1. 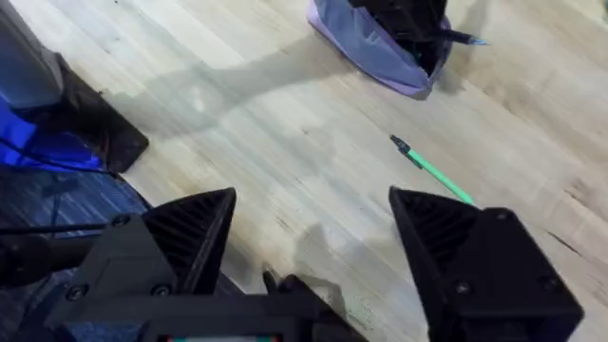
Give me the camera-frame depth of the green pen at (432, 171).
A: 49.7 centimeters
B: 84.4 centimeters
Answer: A: 49.7 centimeters
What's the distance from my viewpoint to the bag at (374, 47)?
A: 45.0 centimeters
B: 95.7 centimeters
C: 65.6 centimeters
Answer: A: 45.0 centimeters
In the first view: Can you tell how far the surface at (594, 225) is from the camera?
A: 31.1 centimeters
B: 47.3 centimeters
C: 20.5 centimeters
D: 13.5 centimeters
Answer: B: 47.3 centimeters
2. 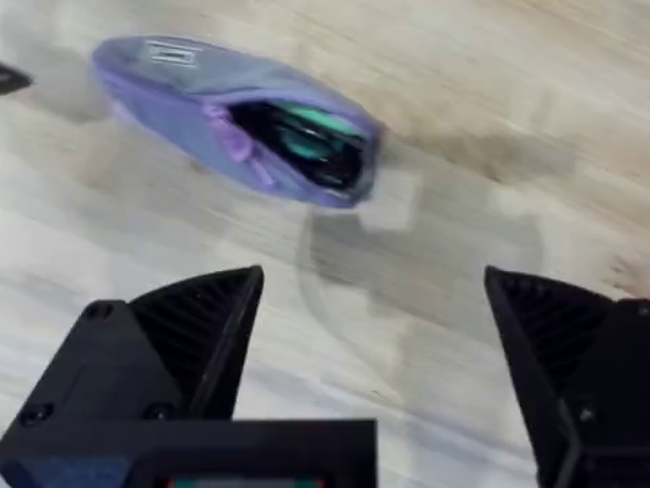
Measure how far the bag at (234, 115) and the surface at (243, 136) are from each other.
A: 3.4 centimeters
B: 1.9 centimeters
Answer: B: 1.9 centimeters
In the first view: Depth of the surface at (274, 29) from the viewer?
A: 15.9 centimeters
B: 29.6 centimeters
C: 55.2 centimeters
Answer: C: 55.2 centimeters
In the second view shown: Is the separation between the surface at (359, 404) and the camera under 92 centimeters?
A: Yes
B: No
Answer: A: Yes
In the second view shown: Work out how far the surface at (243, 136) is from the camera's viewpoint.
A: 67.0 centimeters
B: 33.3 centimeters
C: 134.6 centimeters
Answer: B: 33.3 centimeters
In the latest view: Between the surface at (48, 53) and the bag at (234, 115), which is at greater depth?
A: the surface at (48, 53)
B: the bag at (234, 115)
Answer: A: the surface at (48, 53)
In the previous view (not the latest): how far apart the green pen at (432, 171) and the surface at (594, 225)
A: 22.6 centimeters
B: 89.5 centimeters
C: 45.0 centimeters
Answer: A: 22.6 centimeters
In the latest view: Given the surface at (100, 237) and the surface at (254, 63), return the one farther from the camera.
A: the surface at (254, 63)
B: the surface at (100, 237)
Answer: B: the surface at (100, 237)
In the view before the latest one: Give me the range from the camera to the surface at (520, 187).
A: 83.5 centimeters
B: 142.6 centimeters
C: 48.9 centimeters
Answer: C: 48.9 centimeters
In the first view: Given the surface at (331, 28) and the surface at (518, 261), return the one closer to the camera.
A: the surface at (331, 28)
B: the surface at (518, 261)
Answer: B: the surface at (518, 261)
